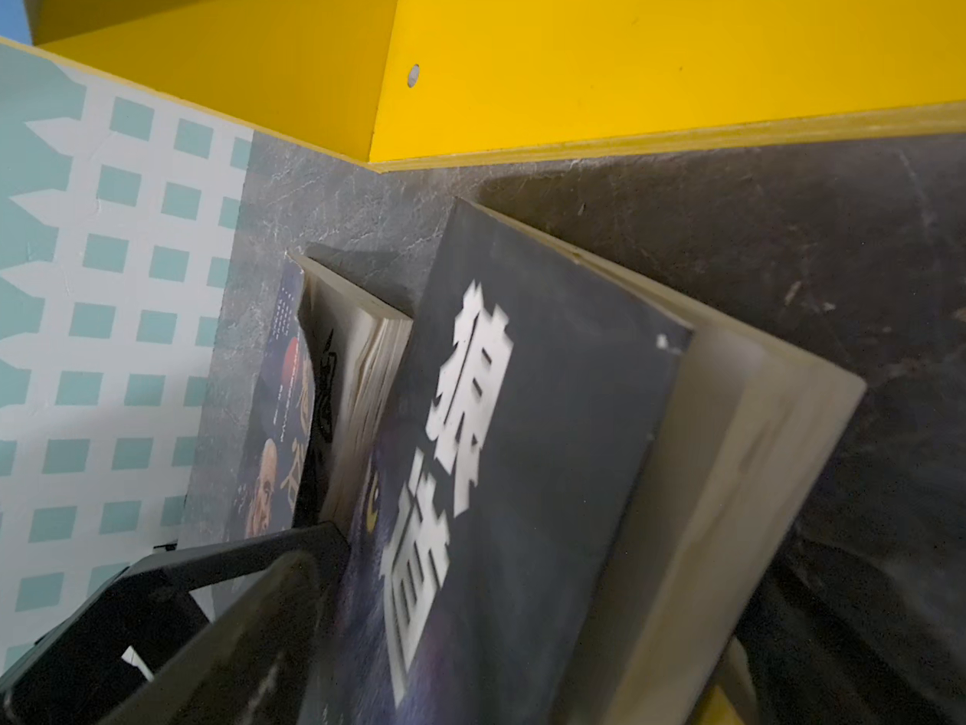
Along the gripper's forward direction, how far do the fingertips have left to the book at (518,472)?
1.4 cm
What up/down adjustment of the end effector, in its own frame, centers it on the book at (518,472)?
1.3 cm up
